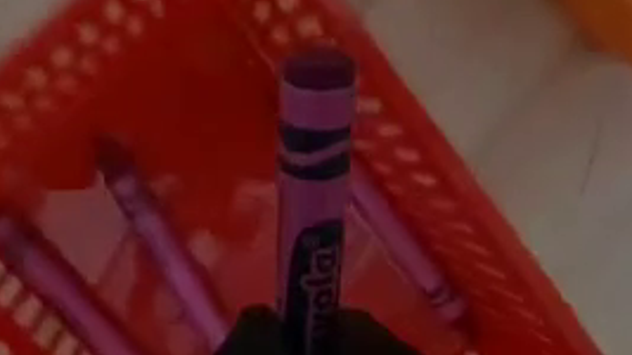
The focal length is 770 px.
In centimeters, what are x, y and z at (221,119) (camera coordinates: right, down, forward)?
(-2.5, -1.5, 20.2)

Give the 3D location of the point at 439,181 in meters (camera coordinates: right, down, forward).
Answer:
(0.025, 0.001, 0.163)

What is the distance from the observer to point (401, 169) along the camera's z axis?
0.18 m

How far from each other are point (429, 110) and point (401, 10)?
0.092 ft

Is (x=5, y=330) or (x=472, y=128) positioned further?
(x=472, y=128)

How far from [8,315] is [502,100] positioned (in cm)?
14.2

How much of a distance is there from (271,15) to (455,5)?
0.06 metres

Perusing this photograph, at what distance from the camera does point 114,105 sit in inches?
7.72

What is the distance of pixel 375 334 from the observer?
0.09 metres

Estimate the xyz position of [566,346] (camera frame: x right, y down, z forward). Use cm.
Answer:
(5.4, 3.7, 17.1)

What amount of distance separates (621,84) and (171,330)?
14.3 centimetres

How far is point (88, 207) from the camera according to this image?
201 mm

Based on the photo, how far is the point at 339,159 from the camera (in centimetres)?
8.7

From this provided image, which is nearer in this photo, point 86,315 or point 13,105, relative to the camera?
point 13,105

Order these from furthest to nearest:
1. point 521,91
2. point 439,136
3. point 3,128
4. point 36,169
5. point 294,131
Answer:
point 521,91 → point 36,169 → point 3,128 → point 439,136 → point 294,131

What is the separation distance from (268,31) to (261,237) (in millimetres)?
57

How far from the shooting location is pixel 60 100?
0.604ft

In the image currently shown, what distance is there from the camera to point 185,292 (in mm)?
209

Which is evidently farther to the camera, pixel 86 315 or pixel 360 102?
pixel 86 315

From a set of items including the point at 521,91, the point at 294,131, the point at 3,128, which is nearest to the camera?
the point at 294,131

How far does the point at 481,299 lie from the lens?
20.4 cm

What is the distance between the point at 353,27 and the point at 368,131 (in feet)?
0.14

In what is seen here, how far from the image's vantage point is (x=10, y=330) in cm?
17.9
